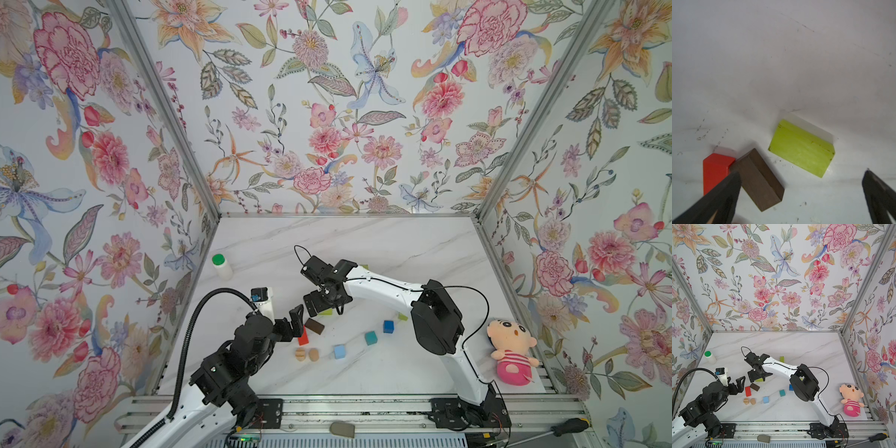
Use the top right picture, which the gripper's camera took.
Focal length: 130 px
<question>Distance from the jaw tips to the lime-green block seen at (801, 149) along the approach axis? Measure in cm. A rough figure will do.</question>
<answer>3</answer>
